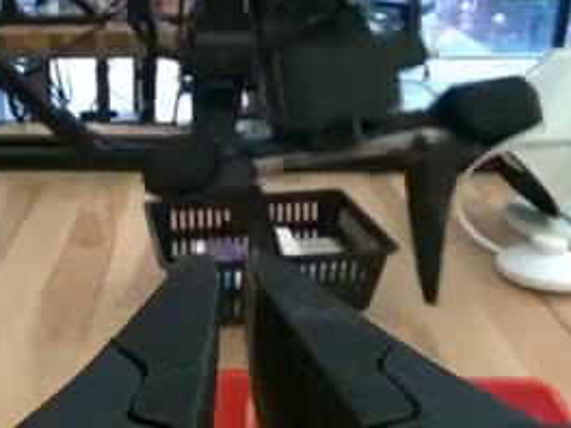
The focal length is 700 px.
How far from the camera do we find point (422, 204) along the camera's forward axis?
1.159 ft

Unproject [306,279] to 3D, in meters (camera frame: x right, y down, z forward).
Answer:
(0.002, 0.009, 0.098)

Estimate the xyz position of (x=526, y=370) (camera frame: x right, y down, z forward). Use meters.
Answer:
(0.140, 0.092, 0.448)

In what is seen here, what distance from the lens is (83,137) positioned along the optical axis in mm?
732

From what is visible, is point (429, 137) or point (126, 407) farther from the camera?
point (429, 137)

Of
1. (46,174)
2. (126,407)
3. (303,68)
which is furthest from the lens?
(46,174)

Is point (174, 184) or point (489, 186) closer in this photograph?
point (174, 184)

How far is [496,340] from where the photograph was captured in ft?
1.561

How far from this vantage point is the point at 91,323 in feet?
1.509

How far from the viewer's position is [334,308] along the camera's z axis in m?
0.087

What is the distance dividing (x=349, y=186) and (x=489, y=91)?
0.389 m

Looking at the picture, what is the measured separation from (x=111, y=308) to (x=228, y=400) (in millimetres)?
186

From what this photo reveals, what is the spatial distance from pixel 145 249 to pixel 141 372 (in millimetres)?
512

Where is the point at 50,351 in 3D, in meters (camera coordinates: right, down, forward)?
(-0.146, 0.086, 0.428)

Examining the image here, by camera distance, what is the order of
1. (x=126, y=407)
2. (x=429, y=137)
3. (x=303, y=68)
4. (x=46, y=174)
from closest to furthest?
(x=126, y=407) < (x=303, y=68) < (x=429, y=137) < (x=46, y=174)

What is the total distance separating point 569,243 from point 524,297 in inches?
3.80

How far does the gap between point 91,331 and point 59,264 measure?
0.104m

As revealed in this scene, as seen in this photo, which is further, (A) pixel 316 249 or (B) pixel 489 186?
(B) pixel 489 186

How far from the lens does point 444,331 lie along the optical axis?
48.2 centimetres

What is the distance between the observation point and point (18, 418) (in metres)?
0.369

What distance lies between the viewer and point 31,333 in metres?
0.443

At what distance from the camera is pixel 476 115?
33.5 cm

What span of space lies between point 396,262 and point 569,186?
0.148 meters
